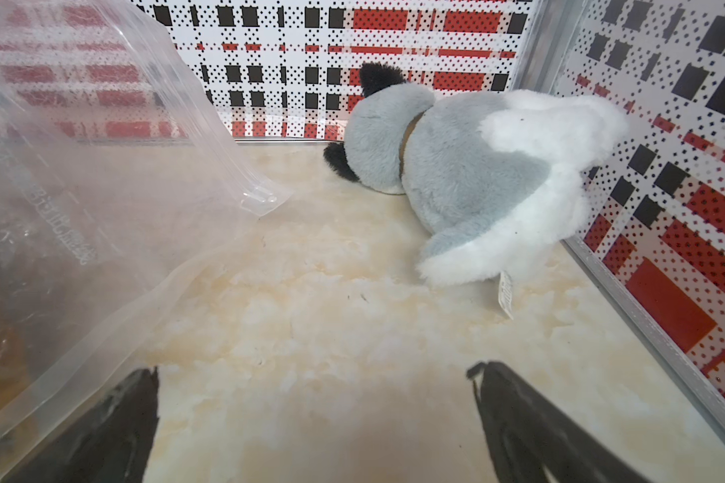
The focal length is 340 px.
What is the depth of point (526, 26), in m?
0.42
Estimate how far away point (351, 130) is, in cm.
34.7
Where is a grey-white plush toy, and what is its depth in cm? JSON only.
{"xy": [486, 156], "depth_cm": 21.9}
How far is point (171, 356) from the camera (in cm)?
22.2
